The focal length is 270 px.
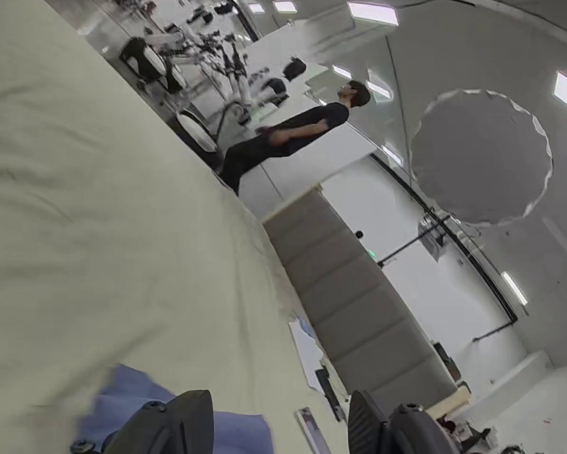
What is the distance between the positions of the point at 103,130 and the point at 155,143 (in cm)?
24.3

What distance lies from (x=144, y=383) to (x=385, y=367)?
2.721 feet

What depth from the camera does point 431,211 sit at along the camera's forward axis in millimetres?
6705

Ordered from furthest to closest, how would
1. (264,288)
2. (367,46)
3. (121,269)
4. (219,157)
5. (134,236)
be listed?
(367,46) > (219,157) > (264,288) > (134,236) > (121,269)

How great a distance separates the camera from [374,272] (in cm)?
100.7

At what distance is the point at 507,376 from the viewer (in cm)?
443.3

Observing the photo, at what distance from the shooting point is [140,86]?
2785mm

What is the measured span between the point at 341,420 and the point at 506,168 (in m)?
1.42

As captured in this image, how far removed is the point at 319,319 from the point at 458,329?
6633mm

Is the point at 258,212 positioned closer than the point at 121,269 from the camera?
No

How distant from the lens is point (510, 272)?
5.30m

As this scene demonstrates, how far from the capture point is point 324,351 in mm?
885

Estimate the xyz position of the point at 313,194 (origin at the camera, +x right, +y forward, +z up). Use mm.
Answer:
(151, 1383, 167)

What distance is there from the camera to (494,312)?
529.9cm

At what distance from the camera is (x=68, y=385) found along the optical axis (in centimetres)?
13.2

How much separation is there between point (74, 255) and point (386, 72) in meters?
8.91

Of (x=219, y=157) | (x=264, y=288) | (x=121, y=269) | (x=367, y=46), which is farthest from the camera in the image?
(x=367, y=46)

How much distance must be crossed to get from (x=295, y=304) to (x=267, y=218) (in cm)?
58.8

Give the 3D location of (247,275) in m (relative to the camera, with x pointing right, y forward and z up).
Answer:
(-0.094, 0.692, -0.126)

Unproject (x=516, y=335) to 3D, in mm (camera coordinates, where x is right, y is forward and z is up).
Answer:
(6024, 4796, -2443)

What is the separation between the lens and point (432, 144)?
139.2cm

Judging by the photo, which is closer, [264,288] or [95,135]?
[95,135]
